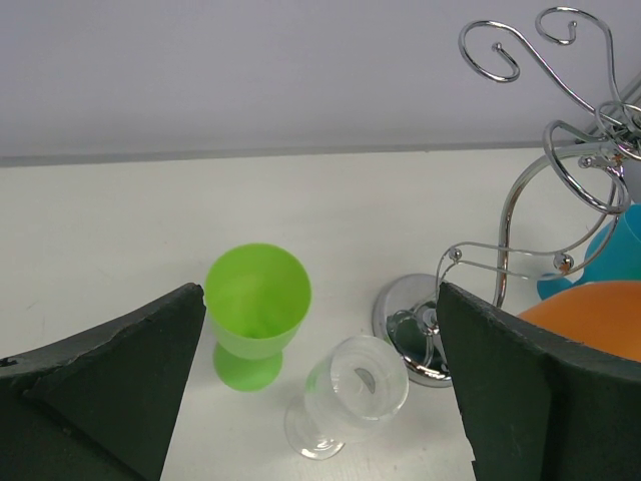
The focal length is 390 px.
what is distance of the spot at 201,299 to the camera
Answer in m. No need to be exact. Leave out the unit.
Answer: 0.15
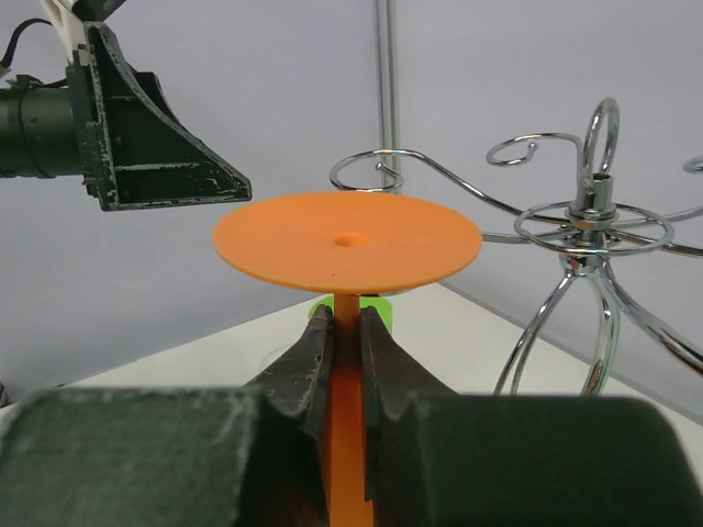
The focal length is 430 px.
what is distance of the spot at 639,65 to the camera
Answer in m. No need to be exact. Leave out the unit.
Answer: 0.45
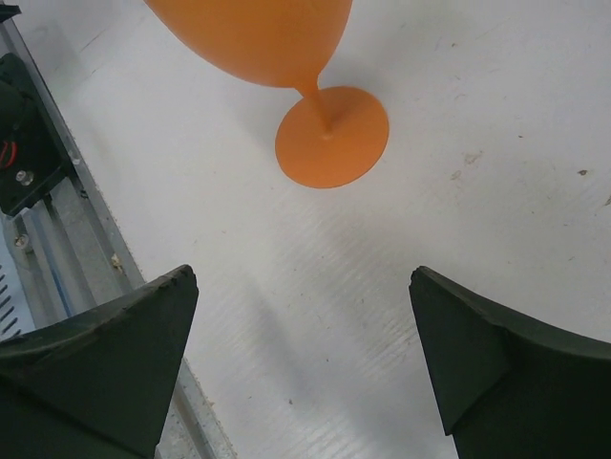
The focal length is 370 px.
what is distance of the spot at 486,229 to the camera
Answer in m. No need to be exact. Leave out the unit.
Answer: 0.19
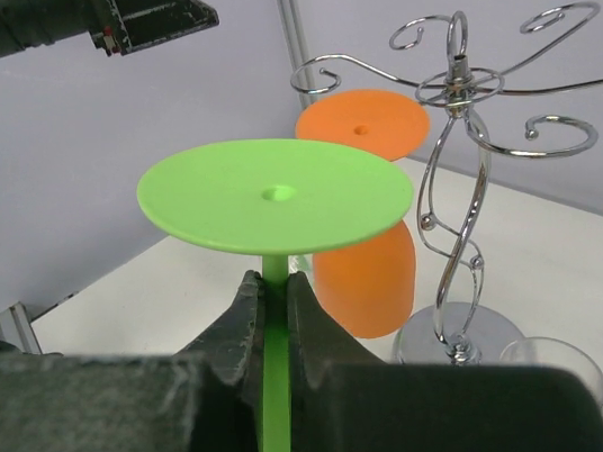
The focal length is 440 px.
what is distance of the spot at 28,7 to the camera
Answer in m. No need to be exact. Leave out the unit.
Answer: 0.29
